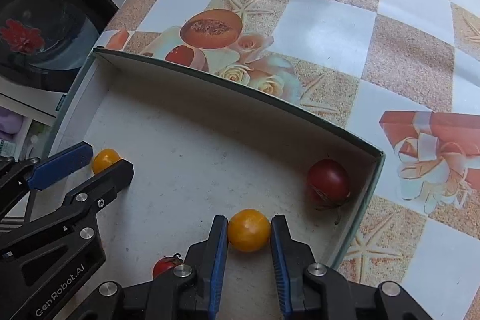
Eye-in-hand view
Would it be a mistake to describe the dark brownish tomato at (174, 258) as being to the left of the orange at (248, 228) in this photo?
no
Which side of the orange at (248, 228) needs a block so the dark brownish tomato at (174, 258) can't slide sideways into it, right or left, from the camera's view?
left
